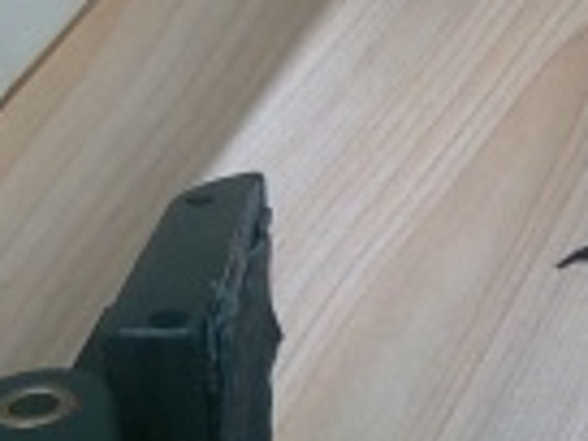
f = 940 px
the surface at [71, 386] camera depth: 7.7 cm.
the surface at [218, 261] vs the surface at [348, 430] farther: The surface at [348, 430].
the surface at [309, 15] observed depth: 20.7 cm.
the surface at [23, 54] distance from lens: 18.9 cm.
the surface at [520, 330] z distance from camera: 17.5 cm.
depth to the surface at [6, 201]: 18.6 cm.
